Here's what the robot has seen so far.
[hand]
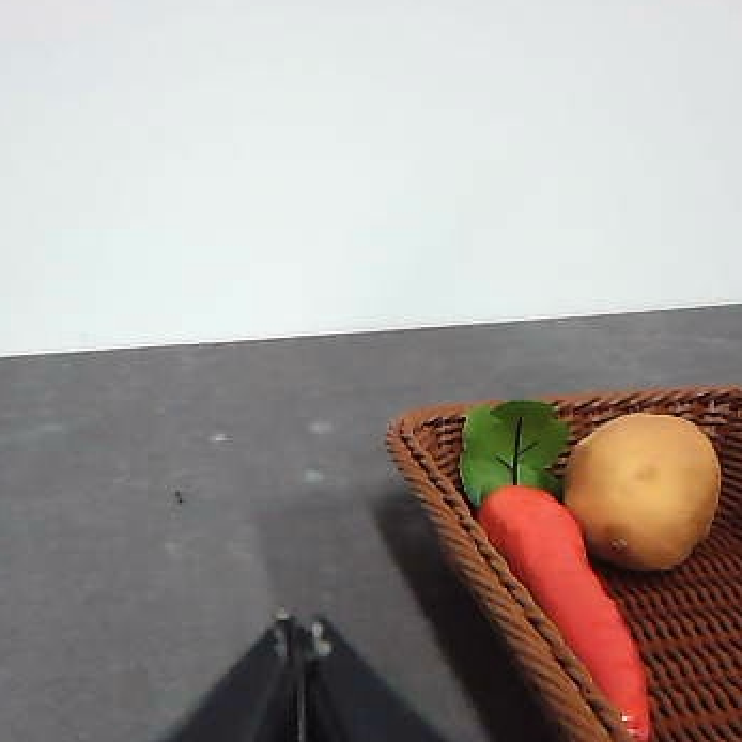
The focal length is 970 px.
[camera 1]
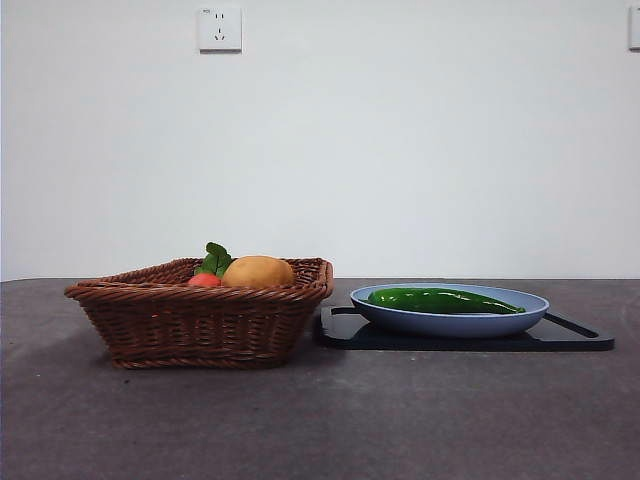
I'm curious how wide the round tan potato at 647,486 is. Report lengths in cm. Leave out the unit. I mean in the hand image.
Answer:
6.2
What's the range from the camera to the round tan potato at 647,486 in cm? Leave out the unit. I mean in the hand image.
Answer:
39.3
